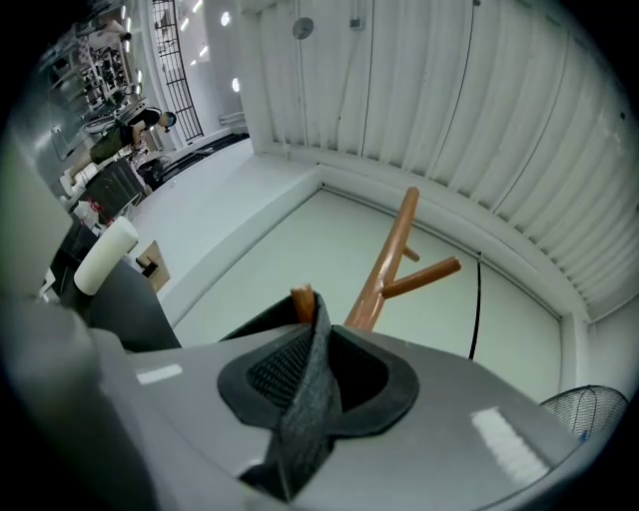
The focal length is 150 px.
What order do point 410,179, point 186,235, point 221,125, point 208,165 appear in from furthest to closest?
1. point 221,125
2. point 208,165
3. point 410,179
4. point 186,235

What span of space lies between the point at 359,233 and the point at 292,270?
0.603 metres

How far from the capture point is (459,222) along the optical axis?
3.293 feet

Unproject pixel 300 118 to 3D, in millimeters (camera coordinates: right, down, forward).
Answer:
(-251, -1569, 1422)

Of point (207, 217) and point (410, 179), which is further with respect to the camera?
point (410, 179)

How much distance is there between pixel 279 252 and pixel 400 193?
1135 millimetres

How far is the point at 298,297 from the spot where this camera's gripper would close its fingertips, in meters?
0.021

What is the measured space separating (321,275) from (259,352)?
35.12 inches

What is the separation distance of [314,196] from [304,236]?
0.550 m

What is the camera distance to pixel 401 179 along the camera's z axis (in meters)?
1.179

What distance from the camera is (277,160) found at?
1.648 meters

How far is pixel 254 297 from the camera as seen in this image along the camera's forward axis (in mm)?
867

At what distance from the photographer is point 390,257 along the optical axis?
21.0 centimetres

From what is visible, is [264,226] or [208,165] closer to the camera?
[264,226]

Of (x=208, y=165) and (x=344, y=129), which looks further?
(x=208, y=165)

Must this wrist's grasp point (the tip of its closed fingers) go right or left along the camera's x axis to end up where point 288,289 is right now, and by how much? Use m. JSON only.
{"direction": "left", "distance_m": 0.199}

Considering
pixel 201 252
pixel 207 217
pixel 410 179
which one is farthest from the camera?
pixel 410 179

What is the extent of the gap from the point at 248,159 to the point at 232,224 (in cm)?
137.5

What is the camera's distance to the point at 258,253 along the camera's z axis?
1.068 m

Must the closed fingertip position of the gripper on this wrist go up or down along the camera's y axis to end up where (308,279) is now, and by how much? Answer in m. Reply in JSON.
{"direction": "down", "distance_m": 0.127}

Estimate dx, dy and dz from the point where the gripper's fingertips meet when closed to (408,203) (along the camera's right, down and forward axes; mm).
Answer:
(199, -160, 189)

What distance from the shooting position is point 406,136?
1027mm

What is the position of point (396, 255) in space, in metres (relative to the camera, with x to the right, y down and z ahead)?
(0.114, 0.007, 0.214)

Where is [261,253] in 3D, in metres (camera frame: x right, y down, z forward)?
(-0.445, 0.011, 1.068)

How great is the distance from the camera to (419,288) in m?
0.882

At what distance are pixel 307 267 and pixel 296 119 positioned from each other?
177.3 cm

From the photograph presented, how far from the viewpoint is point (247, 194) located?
3.937 feet
